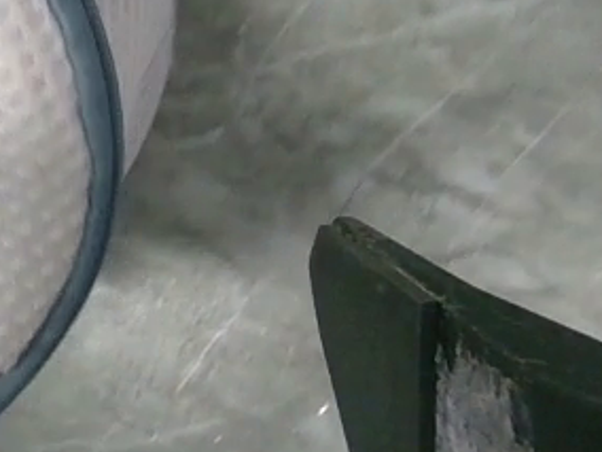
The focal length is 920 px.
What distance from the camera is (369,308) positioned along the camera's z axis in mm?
125

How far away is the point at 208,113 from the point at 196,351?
0.067 meters

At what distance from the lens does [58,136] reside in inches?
5.21

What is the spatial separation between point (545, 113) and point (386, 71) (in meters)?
0.038

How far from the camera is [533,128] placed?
0.231 m

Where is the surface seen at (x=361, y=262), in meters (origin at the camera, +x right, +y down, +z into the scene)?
(0.007, 0.004, 0.127)

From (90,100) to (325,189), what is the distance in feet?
0.394

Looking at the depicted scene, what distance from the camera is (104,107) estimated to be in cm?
13.4

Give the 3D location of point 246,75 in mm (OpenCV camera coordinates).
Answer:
(-15, -40, 248)

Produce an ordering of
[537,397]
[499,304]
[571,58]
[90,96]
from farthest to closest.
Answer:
1. [571,58]
2. [90,96]
3. [499,304]
4. [537,397]

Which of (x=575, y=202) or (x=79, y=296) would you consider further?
(x=575, y=202)

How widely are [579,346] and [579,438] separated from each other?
23 millimetres

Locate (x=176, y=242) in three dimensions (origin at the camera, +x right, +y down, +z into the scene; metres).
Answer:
(-0.035, 0.005, 0.261)

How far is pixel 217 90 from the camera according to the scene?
0.823 feet

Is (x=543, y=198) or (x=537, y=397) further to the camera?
(x=543, y=198)

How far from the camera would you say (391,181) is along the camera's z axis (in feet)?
0.793

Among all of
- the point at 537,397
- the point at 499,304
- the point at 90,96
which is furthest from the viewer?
the point at 90,96

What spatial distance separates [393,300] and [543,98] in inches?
5.01

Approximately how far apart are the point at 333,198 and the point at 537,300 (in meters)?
0.053

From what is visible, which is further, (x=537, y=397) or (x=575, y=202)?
(x=575, y=202)

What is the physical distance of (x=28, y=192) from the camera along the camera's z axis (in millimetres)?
135

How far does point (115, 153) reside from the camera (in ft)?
0.455

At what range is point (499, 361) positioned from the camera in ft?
0.300
